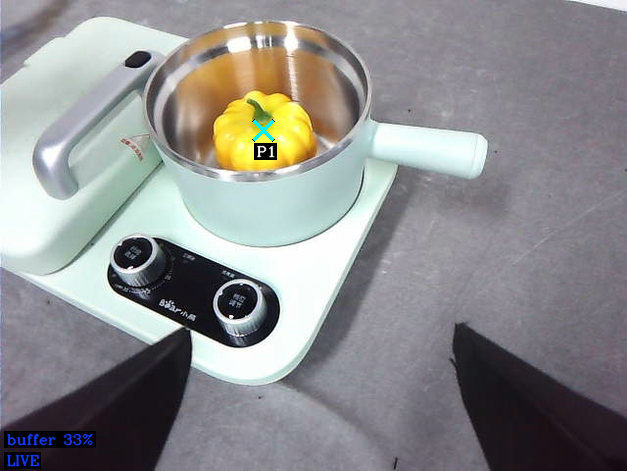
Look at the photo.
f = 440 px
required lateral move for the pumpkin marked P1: Left
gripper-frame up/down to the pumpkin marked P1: 24 mm up
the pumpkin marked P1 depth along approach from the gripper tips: 233 mm
